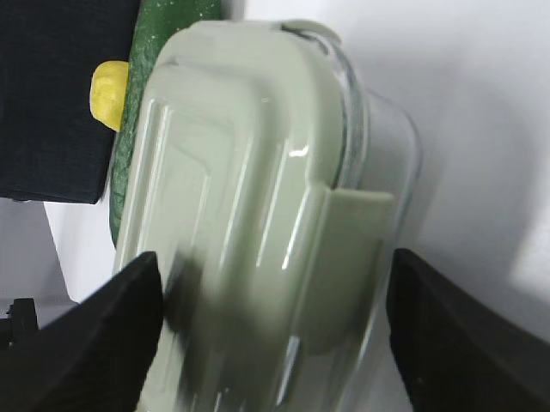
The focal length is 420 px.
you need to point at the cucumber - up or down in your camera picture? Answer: In the picture, up.
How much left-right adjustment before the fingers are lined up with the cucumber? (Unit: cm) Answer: Looks like 5.3 cm left.
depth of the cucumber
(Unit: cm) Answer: About 21.2 cm.
